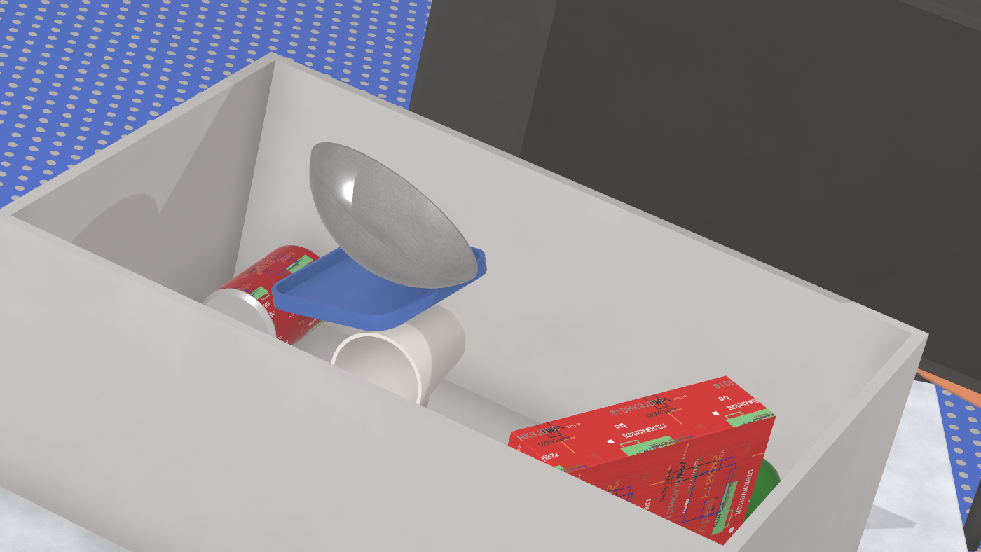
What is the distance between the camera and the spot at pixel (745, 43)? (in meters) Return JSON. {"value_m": 2.43}
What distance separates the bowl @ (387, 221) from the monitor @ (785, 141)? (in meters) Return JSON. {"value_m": 0.34}
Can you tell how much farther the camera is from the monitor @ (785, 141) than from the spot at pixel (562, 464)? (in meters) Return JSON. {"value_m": 0.33}
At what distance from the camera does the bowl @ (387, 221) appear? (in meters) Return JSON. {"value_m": 2.37}
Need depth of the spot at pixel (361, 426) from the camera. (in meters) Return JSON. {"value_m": 2.07}
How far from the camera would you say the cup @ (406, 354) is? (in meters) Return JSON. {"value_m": 2.28}
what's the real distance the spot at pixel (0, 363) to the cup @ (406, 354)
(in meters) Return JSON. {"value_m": 0.31}
